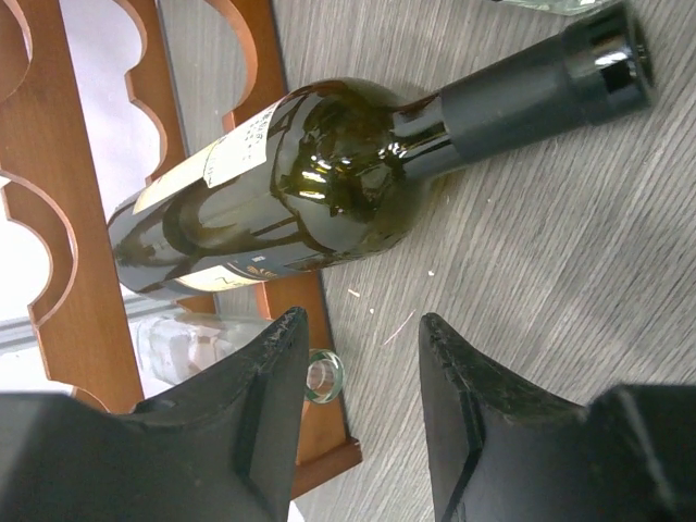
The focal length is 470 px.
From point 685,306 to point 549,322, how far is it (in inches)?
1.85

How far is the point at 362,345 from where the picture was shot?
0.279 metres

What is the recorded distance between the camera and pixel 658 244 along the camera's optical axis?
13.6 cm

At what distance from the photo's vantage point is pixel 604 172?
0.479 feet

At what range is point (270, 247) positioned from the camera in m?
0.195

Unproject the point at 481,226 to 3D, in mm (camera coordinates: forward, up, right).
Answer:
(190, 14, 55)

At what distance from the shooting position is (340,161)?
0.537 feet

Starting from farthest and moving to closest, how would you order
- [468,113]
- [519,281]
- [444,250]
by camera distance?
1. [444,250]
2. [519,281]
3. [468,113]

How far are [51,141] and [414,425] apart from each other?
0.742 feet

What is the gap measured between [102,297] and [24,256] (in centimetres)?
42.7

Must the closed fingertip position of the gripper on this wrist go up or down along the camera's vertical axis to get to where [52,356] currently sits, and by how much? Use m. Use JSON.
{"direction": "down", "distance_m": 0.025}

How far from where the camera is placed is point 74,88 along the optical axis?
227 millimetres

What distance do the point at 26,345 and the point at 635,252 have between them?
65.1cm

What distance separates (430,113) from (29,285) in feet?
1.994

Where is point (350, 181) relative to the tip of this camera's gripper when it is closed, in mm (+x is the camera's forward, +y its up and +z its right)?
(16, 47, -3)

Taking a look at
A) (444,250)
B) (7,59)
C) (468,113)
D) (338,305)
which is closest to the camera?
(468,113)

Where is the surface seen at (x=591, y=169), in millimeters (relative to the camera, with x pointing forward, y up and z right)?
(149, 30, 79)

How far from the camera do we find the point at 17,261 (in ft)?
1.864

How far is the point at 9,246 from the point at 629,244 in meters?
0.629

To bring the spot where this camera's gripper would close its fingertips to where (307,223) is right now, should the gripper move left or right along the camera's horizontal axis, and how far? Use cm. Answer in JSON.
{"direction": "left", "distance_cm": 2.0}

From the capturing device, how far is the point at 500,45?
0.168 m

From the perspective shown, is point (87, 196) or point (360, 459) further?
point (360, 459)

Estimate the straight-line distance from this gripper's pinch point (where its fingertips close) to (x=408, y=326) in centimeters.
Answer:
9.7

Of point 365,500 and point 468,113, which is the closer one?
point 468,113

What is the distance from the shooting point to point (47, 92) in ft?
0.723

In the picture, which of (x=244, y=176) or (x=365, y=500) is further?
(x=365, y=500)

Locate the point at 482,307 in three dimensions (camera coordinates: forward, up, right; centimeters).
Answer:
(19.8, -2.0, 5.8)
